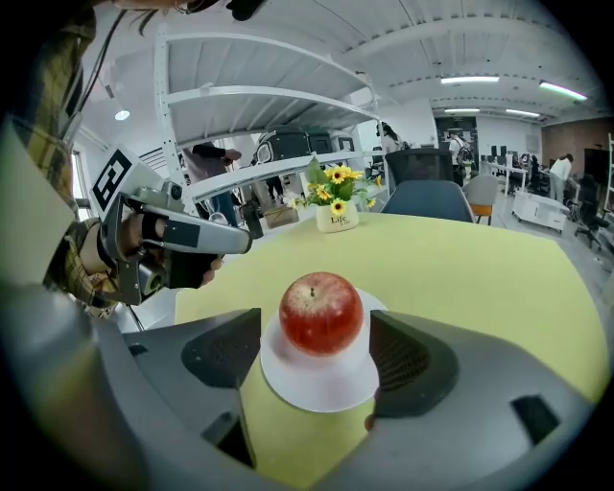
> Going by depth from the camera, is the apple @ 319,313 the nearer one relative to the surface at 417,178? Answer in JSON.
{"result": true}
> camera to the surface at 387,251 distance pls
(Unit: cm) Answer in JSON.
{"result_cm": 27}
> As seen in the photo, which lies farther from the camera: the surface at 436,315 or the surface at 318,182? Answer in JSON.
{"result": "surface at 318,182"}
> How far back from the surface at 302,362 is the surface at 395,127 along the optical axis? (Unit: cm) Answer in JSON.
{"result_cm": 351}
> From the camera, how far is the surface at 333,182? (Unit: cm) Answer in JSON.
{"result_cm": 33}
